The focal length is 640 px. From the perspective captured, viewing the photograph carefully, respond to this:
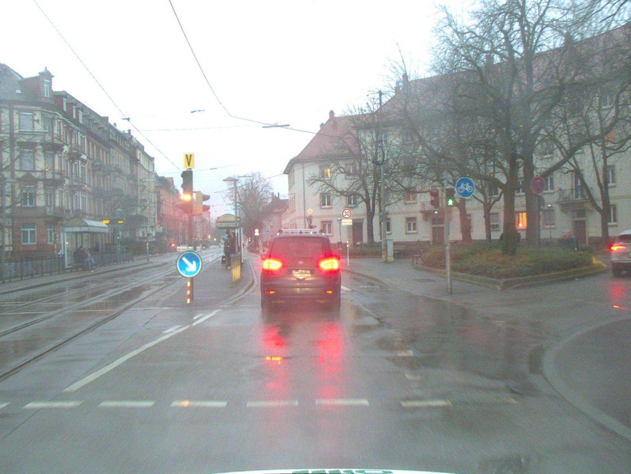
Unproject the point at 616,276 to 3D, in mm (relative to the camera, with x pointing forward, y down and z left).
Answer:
(21399, 1269, -10056)

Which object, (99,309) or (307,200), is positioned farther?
(307,200)

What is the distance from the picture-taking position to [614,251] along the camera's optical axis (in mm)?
22596

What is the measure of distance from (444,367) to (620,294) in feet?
32.4

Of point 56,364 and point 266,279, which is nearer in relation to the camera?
point 56,364

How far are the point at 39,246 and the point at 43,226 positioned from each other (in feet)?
6.82

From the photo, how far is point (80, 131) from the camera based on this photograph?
78.8m

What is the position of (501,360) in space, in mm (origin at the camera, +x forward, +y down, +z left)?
(8098, 1483, -2353)

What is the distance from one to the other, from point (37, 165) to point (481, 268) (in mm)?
56441

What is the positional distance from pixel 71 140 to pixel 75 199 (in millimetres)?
6794

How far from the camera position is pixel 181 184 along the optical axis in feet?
52.9

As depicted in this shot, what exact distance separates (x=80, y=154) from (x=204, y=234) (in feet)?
211

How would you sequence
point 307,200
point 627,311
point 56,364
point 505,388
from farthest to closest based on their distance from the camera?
point 307,200 > point 627,311 > point 56,364 > point 505,388

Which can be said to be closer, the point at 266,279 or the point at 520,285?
the point at 266,279

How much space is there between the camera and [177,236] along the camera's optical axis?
52.3 ft

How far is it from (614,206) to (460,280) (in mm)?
35332

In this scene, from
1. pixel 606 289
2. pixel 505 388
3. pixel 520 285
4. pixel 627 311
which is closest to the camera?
pixel 505 388

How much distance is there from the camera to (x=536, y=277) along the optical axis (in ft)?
69.0

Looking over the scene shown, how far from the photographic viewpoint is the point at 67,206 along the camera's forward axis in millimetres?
73031

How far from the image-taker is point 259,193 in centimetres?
1637

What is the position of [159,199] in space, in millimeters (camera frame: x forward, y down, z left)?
(15837, -893, 3906)

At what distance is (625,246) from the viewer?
22.3 meters

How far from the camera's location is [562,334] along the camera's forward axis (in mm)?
10128
